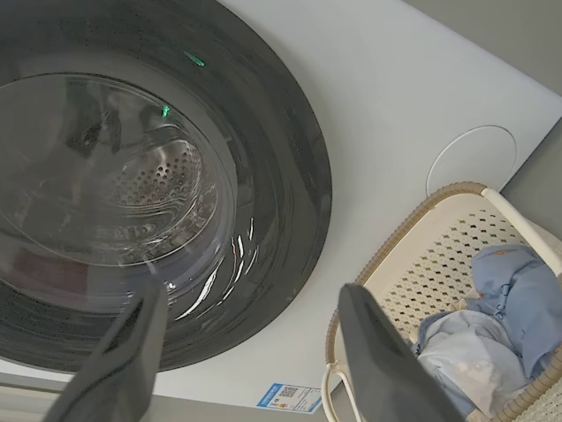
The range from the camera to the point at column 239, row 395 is 661 millimetres.
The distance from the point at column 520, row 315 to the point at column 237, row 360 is 367 millimetres.
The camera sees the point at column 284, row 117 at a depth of 378 millimetres.
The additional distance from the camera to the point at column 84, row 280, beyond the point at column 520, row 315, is 122 millimetres.
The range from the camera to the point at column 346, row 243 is 532 millimetres.
